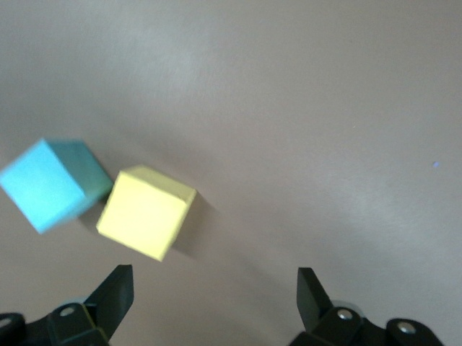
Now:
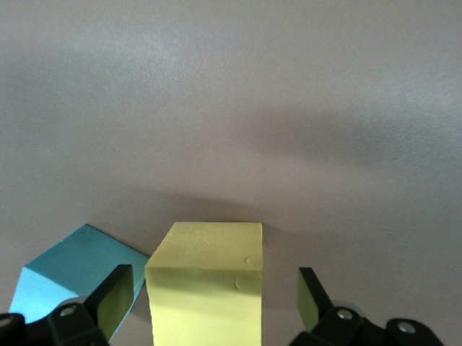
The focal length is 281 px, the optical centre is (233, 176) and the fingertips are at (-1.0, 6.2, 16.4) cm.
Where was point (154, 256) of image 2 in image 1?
[126, 173]
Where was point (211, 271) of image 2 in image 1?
[157, 191]
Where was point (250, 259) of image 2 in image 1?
[181, 196]
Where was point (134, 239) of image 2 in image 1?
[109, 166]
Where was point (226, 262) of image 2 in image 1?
[167, 191]
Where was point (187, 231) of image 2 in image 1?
[149, 172]
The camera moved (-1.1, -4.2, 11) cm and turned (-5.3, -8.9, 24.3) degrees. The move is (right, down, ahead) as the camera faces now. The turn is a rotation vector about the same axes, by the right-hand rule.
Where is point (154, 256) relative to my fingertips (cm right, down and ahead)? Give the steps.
Match in image 1: (126, 173)
Lens distortion: small
Corrected for the turn = (126, 173) rotated by (5.3, 8.9, -24.3) degrees = (175, 182)
Disparity in y = 182 - 256 = -74 px
Pixels from centre = 182 - 176 = 6 px
Depth = (focal length * move down - pixels from centre * move ahead) / disparity = (281 * (-4.2) - 6 * 11) / (-74) = (-1180.2 - 66) / (-74) = -1246.2 / (-74) = 16.8 cm
Right of the camera = (x - centre x) * depth / focal length = (154 - 233) * 16.8 / 281 = -4.7 cm
Down from the camera = (y - centre y) * depth / focal length = (256 - 176) * 16.8 / 281 = 4.8 cm
Offset = (right, down, depth) - fingertips = (-4.7, 4.8, 16.8) - (-1.0, 6.2, 16.4) = (-3.7, -1.4, 0.4) cm
If I closed now, would that point be between the fingertips? maybe
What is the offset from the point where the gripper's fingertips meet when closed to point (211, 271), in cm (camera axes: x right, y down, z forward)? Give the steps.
Match in image 1: (157, 191)
Lens distortion: small
Corrected for the turn = (157, 191) rotated by (5.3, 8.9, -24.3) degrees = (208, 186)
Disparity in y = 186 - 271 = -85 px
Pixels from centre = 186 - 176 = 10 px
Depth = (focal length * move down - pixels from centre * move ahead) / disparity = (281 * (-4.2) - 10 * 11) / (-85) = (-1180.2 - 110) / (-85) = -1290.2 / (-85) = 15.2 cm
Right of the camera = (x - centre x) * depth / focal length = (211 - 233) * 15.2 / 281 = -1.2 cm
Down from the camera = (y - centre y) * depth / focal length = (271 - 176) * 15.2 / 281 = 5.1 cm
Offset = (right, down, depth) - fingertips = (-1.2, 5.1, 15.2) - (-1.0, 6.2, 16.4) = (-0.2, -1.1, -1.2) cm
If I closed now, would that point be between the fingertips? maybe
